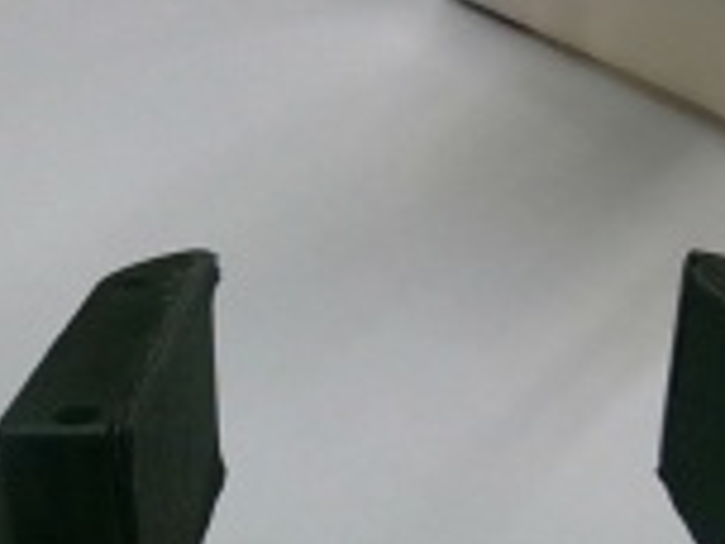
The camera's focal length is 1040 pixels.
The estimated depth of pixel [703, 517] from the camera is 102 mm.
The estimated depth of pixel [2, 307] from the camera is 294 mm.
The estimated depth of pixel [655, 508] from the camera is 257 mm.
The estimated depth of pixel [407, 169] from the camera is 361 mm.
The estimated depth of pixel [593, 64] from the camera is 425 mm.
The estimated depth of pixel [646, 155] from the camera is 379 mm.
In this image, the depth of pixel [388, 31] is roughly 435 mm.
